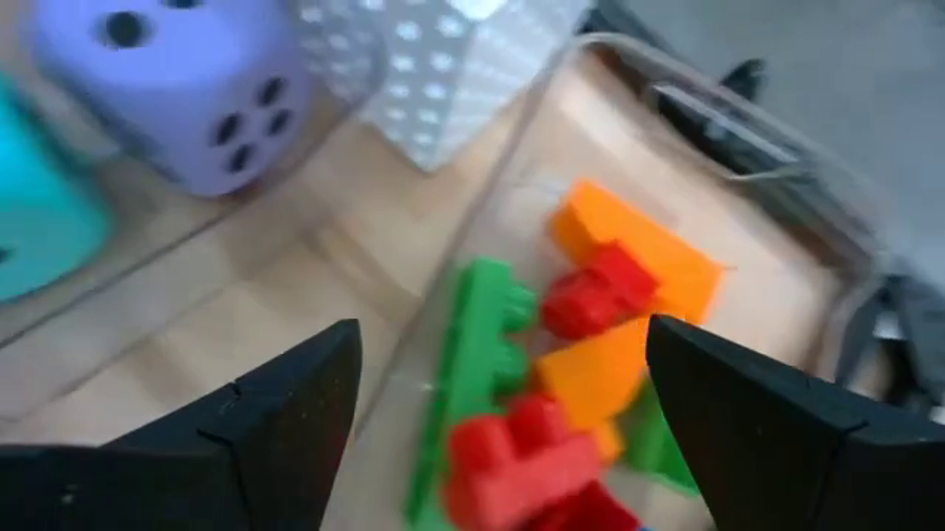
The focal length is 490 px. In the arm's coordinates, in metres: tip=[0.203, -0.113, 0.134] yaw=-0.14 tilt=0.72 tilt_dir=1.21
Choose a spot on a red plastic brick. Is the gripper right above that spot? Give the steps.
Red plastic brick: at (598, 295)
Going straight down, the gripper lands at: (444, 390)
Gap right in the picture: about 0.070 m
Gap up in the picture: about 0.042 m
Picture right, in the arm's axes = (cos(yaw), sin(yaw)) = (cos(-0.14), sin(-0.14)) = (0.990, -0.140)
Picture up, in the arm's axes = (-sin(yaw), cos(yaw)) = (0.140, 0.990)
Move = gap right * picture right + gap up * picture up = 0.070 * (0.990, -0.140) + 0.042 * (0.140, 0.990) = (0.075, 0.032) m
Target = tip + move = (0.203, -0.113) + (0.075, 0.032) = (0.278, -0.081) m
Distance to move = sqrt(0.075^2 + 0.032^2) = 0.082 m
Lined up (within 0.02 m)? 0.082 >= 0.02, so no
